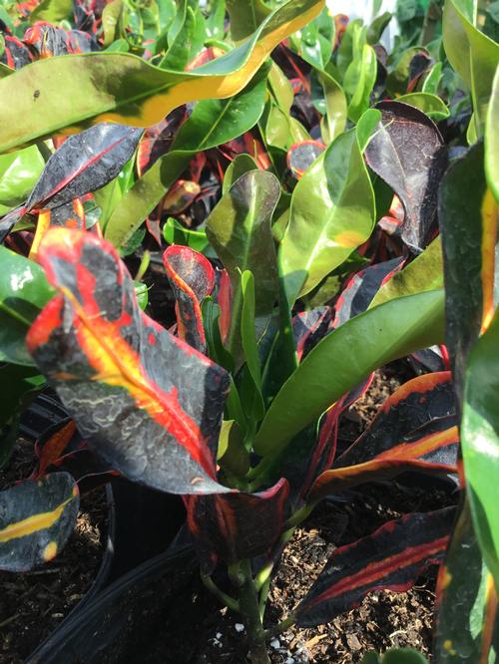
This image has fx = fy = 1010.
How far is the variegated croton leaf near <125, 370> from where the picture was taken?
37 cm
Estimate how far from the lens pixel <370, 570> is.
49 cm
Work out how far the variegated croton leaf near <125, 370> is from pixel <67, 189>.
18 cm
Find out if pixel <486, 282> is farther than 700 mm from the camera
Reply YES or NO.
NO
